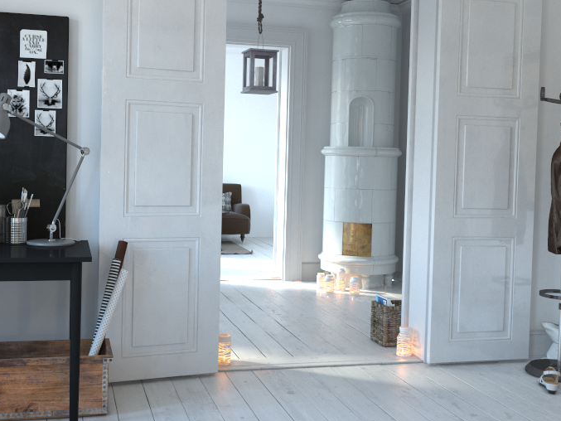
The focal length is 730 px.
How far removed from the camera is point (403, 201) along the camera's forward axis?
7.55 m

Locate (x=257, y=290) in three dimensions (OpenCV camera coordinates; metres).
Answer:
(-0.21, 0.73, 6.77)

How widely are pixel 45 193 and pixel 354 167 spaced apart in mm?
3706

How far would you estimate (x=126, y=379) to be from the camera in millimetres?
3842

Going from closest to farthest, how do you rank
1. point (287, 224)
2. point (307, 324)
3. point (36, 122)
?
point (36, 122) < point (307, 324) < point (287, 224)

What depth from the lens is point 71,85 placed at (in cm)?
380

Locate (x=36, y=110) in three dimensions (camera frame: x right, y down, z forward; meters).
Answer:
(-1.25, -0.51, 3.71)

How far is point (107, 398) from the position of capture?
337cm

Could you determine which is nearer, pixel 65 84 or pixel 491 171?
pixel 65 84

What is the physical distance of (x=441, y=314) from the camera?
14.5 ft

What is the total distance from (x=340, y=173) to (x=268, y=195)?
451 cm

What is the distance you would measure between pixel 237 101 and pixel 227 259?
3.30 metres

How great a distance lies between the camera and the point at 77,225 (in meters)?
3.86

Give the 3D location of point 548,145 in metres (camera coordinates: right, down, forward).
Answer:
(1.66, -0.41, 4.63)

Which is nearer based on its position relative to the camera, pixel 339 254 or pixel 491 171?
pixel 491 171

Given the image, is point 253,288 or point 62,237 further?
point 253,288

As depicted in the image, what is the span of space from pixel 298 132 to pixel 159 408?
4.22 metres

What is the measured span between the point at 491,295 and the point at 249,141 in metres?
7.18

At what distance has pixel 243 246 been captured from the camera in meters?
10.1

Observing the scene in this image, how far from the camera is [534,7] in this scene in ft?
14.6

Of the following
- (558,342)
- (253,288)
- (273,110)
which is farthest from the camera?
(273,110)

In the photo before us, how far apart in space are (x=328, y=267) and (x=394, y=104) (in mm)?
1693

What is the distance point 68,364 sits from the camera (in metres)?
3.31
